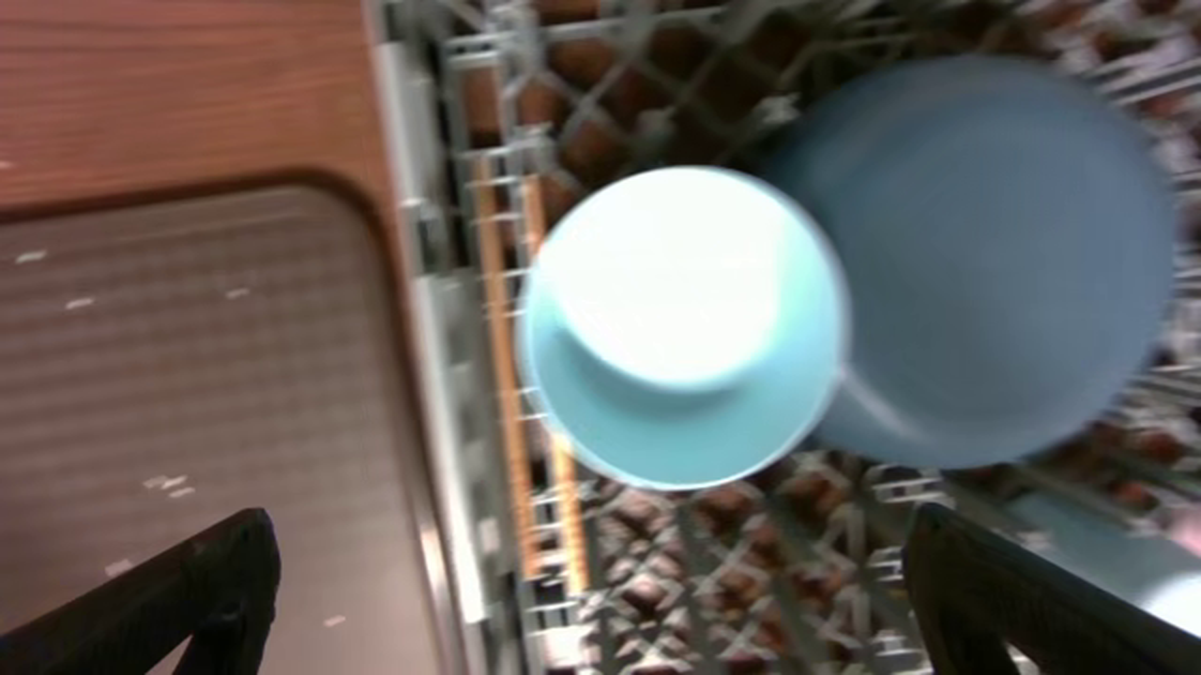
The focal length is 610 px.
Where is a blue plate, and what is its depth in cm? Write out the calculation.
Pixel: (1014, 265)
Endpoints: (942, 59), (1025, 455)
Apparent size = sqrt((1025 - 942)^2 + (455 - 59)^2) = 405 px
True size: about 17.7 cm
Distance from the camera = focal length * true size / apparent size = 610 * 17.7 / 405 = 26.7 cm
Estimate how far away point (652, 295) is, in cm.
26.1
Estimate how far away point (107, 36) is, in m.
0.335
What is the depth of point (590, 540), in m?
0.367
